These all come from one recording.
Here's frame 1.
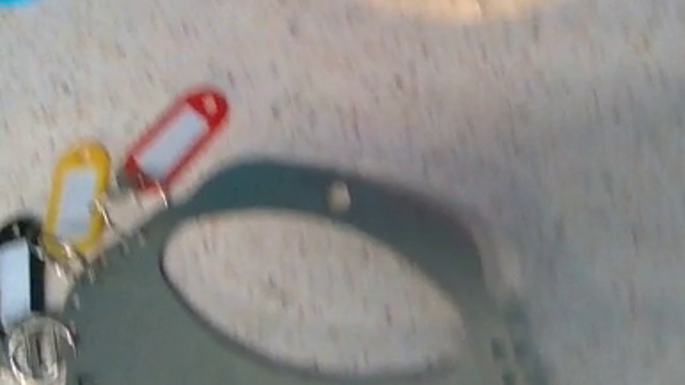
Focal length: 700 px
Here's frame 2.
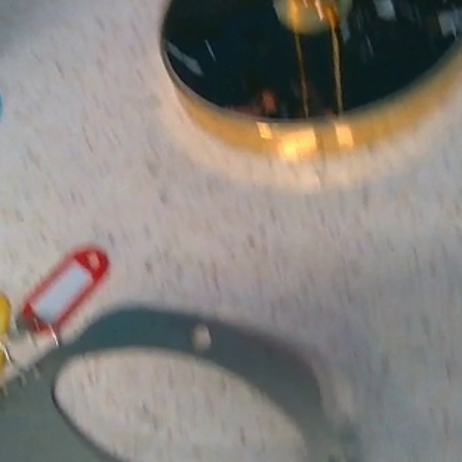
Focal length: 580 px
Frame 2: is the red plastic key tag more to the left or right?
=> left
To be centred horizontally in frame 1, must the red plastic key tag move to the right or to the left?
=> right
